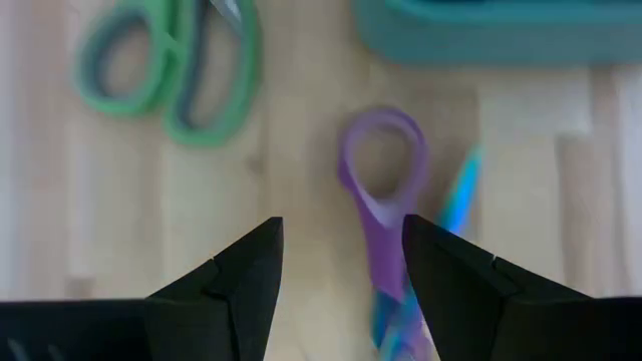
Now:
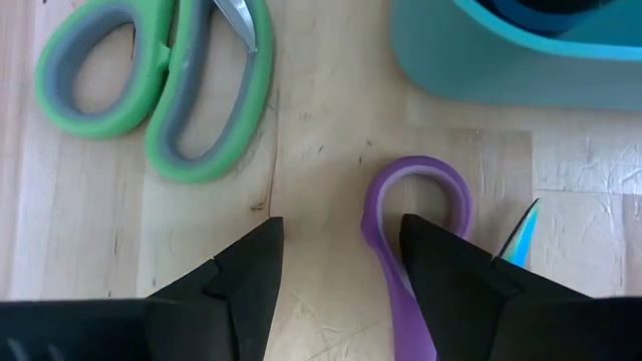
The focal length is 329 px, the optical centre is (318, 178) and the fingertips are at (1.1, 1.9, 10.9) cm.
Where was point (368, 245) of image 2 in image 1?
[344, 188]
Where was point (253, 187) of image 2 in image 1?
[249, 148]
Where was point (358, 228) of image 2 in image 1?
[336, 175]
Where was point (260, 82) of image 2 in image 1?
[250, 58]
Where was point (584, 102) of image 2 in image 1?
[504, 60]
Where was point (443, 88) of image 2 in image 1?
[395, 56]
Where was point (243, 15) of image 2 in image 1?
[231, 8]
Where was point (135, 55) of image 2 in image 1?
[149, 44]
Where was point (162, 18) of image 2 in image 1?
[166, 14]
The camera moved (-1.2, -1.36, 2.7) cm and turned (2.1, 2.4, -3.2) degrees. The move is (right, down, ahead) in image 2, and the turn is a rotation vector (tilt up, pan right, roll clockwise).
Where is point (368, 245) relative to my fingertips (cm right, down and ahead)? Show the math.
Same point in image 1: (344, 188)
Lens distortion: small
With the camera's turn undone = (344, 188) rotated by (-2.1, -2.4, 3.2) degrees = (329, 201)
Disparity in y = 201 - 245 = -44 px
Pixels from centre = 201 - 178 = 23 px
Depth = (focal length * move down - pixels from centre * move ahead) / disparity = (329 * (-1.36) - 23 * 2.7) / (-44) = (-447.44 - 62.1) / (-44) = -509.54 / (-44) = 11.6 cm
Right of the camera = (x - centre x) * depth / focal length = (368 - 318) * 11.6 / 329 = 1.8 cm
Down from the camera = (y - centre y) * depth / focal length = (245 - 178) * 11.6 / 329 = 2.4 cm
Offset = (right, down, depth) - fingertips = (1.8, 2.4, 11.6) - (1.1, 1.9, 10.9) = (0.7, 0.5, 0.7) cm
Would closing now pinch that exact spot? yes
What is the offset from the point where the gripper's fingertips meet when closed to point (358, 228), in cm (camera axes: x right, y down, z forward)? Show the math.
Same point in image 1: (336, 175)
Lens distortion: small
With the camera's turn undone = (336, 175) rotated by (-2.1, -2.4, 3.2) degrees = (322, 188)
Disparity in y = 188 - 228 = -40 px
Pixels from centre = 188 - 178 = 10 px
Depth = (focal length * move down - pixels from centre * move ahead) / disparity = (329 * (-1.36) - 10 * 2.7) / (-40) = (-447.44 - 27) / (-40) = -474.44 / (-40) = 11.9 cm
Right of the camera = (x - centre x) * depth / focal length = (358 - 318) * 11.9 / 329 = 1.4 cm
Down from the camera = (y - centre y) * depth / focal length = (228 - 178) * 11.9 / 329 = 1.8 cm
Offset = (right, down, depth) - fingertips = (1.4, 1.8, 11.9) - (1.1, 1.9, 10.9) = (0.3, -0.1, 1.0) cm
Would closing now pinch that exact spot? maybe
